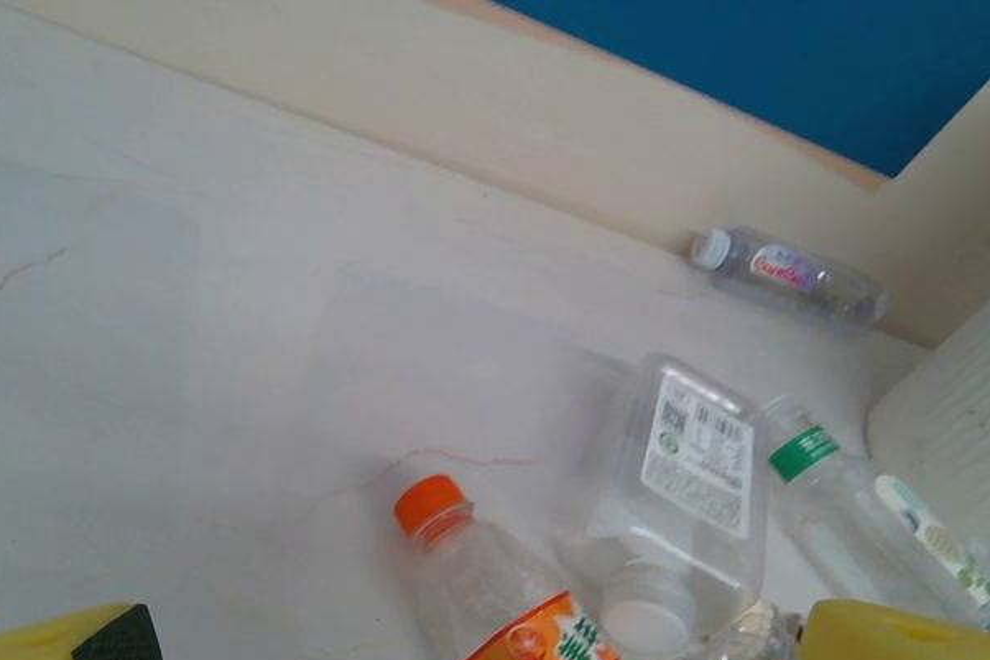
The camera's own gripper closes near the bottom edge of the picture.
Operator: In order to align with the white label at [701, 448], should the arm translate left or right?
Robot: right
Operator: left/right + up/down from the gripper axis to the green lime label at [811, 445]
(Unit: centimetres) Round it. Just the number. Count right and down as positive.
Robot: +20, +12
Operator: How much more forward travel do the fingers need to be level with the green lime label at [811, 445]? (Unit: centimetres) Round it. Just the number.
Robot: 27
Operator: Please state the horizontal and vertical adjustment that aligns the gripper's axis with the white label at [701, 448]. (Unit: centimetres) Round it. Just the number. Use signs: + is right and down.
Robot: +12, +10
